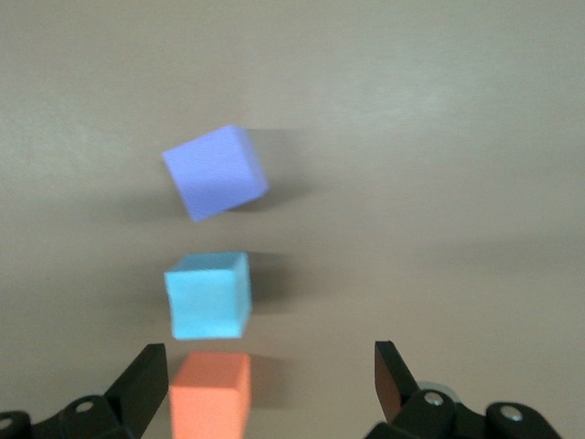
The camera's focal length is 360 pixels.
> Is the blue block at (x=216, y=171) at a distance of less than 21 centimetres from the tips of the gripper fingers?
yes
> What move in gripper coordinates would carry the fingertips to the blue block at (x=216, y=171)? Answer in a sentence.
Move the gripper 4.8 centimetres to the left, 8.4 centimetres up and 11.5 centimetres forward.
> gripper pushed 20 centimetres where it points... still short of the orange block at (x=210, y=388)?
no
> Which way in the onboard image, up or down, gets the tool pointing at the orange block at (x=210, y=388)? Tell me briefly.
Go down to aim at the orange block at (x=210, y=388).
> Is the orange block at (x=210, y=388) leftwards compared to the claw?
yes
